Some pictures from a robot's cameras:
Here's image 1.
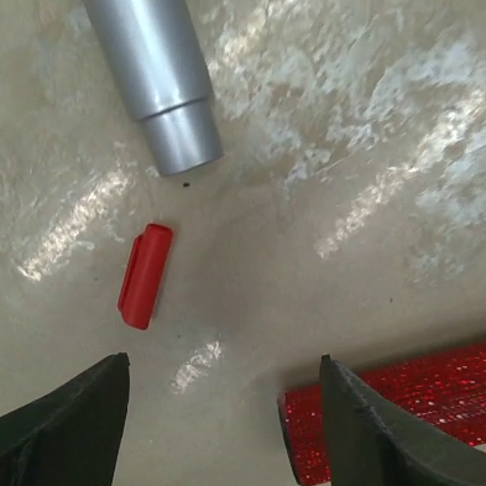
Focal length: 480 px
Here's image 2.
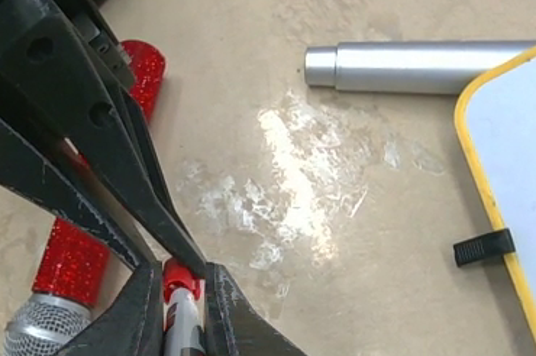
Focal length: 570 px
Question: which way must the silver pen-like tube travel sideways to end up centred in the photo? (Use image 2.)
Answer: left

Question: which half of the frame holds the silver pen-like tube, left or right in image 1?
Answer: left

